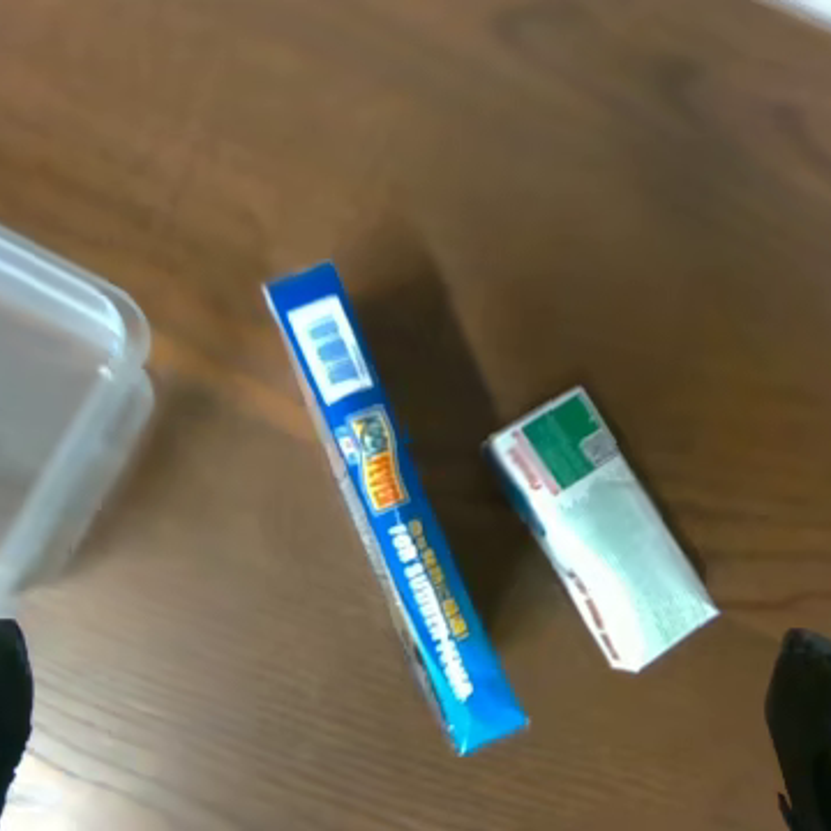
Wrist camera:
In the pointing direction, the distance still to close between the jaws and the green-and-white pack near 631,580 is 19.6 centimetres.
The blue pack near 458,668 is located 15.4 centimetres from the end effector's fingertips.
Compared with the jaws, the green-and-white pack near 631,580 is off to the right.
